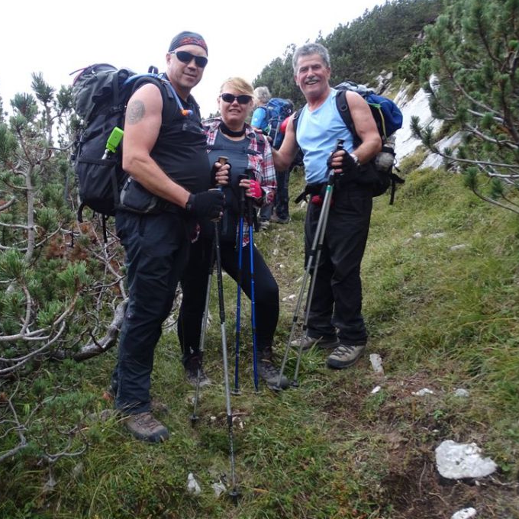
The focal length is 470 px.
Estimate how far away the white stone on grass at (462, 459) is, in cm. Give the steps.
Opposite edges: (435, 465), (497, 465)
Actual size: about 38.3 cm
Size in pixels = 497 - 435 = 62 px
Distance from the camera = focal length * actual size / size in pixels = 470 * 38.3 / 62 = 290.3 cm
